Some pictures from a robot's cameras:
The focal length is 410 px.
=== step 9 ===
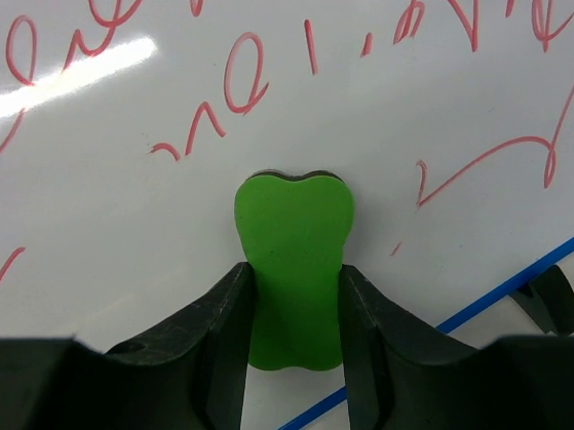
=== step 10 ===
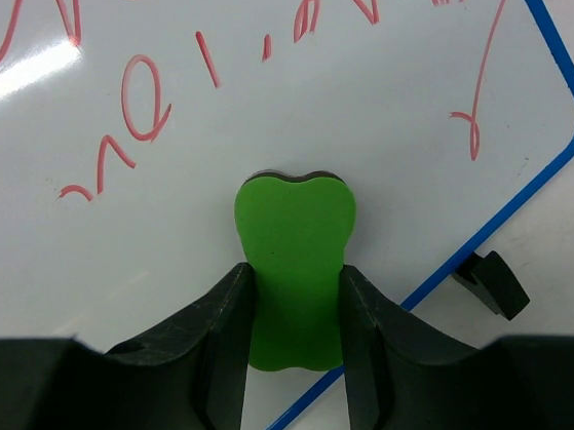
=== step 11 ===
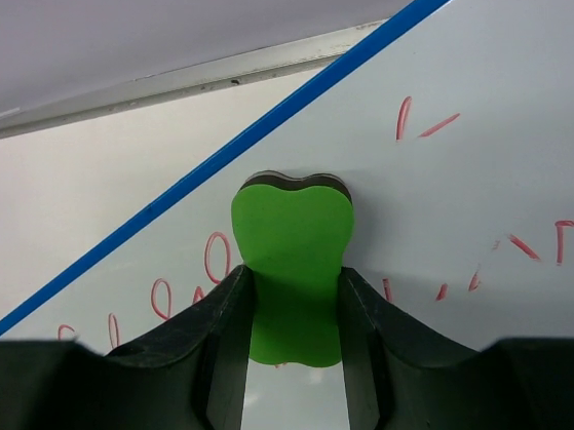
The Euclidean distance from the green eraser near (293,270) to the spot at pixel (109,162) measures 32 cm.
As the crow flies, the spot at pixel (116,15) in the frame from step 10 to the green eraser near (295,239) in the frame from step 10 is 9 cm.
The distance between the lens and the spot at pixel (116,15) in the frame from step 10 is 13 cm.
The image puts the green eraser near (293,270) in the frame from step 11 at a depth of 14 cm.
